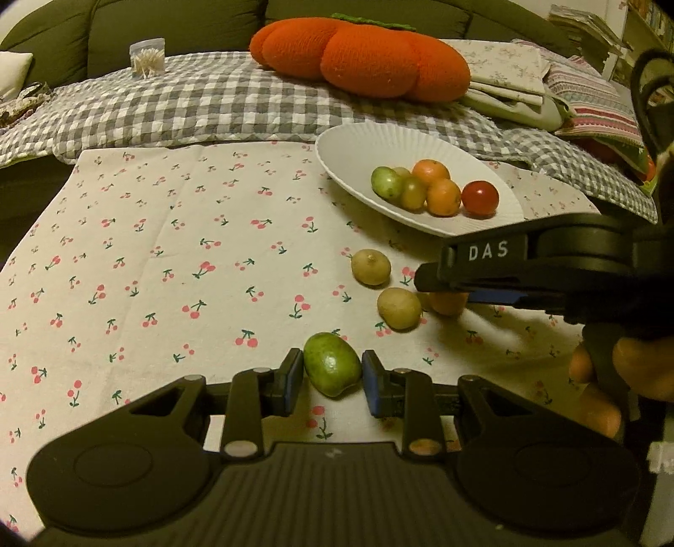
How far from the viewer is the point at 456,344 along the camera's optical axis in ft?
0.63

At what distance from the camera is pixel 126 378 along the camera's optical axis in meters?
0.15

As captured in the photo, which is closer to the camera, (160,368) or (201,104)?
(160,368)

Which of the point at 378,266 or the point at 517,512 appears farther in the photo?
the point at 378,266

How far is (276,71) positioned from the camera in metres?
0.40

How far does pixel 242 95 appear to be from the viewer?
334 millimetres

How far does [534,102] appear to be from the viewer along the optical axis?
17.72 inches

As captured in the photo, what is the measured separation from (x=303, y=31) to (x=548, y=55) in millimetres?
636

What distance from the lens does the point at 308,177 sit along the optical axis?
0.29 metres

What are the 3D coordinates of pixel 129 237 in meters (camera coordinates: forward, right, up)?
(0.221, -0.168, 0.037)

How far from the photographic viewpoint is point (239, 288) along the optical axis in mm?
203

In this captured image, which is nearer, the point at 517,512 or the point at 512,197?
the point at 517,512

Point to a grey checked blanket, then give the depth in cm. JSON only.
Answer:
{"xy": [181, 110], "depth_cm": 31.6}

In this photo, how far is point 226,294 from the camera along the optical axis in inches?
7.80

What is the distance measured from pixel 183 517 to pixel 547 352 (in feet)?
0.79

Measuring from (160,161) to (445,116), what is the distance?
1.285ft

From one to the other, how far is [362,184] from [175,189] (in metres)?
0.18

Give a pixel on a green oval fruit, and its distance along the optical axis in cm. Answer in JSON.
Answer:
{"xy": [333, 369], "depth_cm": 14.3}

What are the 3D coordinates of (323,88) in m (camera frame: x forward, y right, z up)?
(0.366, -0.012, 0.262)

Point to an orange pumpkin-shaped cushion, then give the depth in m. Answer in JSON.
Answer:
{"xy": [362, 55], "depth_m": 0.306}
